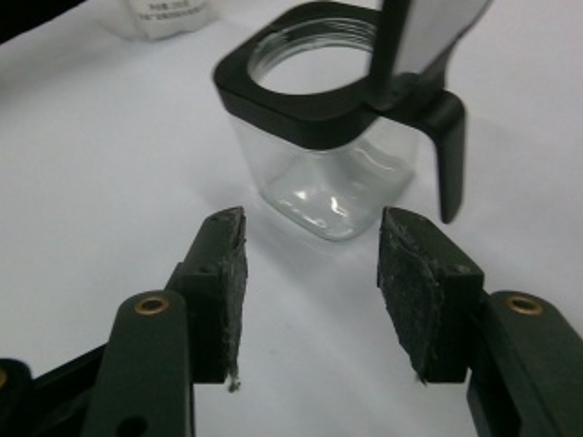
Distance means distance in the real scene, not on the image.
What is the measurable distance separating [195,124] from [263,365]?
0.595 ft

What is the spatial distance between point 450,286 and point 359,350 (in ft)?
0.346

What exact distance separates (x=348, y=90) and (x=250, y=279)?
0.338 feet

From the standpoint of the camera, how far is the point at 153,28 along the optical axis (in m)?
0.369

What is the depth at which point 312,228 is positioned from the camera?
209 mm

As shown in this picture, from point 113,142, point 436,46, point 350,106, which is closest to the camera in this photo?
point 436,46

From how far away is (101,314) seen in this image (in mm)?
201

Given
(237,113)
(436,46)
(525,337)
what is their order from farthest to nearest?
(237,113)
(436,46)
(525,337)

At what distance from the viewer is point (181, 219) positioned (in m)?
0.230

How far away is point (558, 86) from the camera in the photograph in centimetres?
24.0

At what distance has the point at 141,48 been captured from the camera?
1.220 feet

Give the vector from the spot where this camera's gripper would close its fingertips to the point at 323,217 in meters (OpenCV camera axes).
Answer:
(0.011, -0.007, 0.100)

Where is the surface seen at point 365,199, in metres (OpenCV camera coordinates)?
(0.040, -0.010, 0.215)

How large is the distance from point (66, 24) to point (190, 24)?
0.593 ft

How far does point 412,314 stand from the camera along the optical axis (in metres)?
0.083

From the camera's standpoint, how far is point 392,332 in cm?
16.9

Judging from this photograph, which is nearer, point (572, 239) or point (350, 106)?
point (350, 106)

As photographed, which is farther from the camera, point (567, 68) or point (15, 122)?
point (15, 122)

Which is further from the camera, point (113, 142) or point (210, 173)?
point (113, 142)

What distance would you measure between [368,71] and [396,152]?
0.450ft

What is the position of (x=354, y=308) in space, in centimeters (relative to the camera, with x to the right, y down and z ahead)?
(2.8, 4.1, 17.9)

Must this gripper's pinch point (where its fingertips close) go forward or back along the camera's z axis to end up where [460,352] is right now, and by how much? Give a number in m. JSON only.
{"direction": "back", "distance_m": 0.038}

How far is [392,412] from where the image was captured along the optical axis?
0.496ft

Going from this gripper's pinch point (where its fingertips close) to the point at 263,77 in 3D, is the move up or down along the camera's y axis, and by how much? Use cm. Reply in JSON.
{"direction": "up", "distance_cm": 7.0}

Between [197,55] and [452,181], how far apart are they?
268 mm

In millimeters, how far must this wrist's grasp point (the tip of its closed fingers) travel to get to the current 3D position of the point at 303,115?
50

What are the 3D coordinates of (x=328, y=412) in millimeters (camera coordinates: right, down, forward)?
(15, 76, 155)
